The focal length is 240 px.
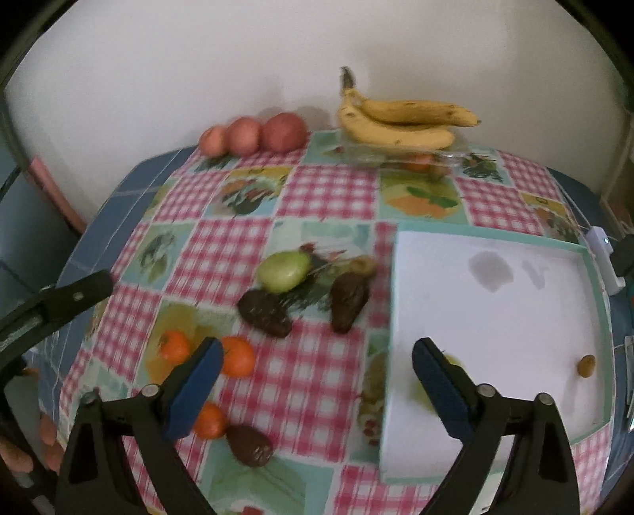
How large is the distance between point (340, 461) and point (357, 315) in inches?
5.08

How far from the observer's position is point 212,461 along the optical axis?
15.8 centimetres

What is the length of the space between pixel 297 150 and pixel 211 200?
17.3 centimetres

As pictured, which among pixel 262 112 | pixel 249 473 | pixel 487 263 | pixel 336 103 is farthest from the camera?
pixel 262 112

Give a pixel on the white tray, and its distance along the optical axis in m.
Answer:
(495,317), 0.187 m

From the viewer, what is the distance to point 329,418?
17.5 cm

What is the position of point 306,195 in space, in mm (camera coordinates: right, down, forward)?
(-13, -101, 309)

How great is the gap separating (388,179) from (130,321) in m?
0.41

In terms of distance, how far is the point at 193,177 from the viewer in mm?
398

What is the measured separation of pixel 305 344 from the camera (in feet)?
0.70

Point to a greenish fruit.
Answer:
(424, 400)

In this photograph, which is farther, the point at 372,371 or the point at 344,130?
the point at 344,130

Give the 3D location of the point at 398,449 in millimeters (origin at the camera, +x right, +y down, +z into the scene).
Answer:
(67, 142, 150)

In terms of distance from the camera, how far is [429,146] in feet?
0.86

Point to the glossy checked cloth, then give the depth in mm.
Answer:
[325,190], 309 mm

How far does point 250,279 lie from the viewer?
259 mm

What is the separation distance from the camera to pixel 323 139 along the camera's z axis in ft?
1.32

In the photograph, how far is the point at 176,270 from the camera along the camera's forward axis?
284 mm

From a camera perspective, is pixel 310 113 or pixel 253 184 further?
pixel 310 113

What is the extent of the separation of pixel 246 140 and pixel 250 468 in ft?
1.53
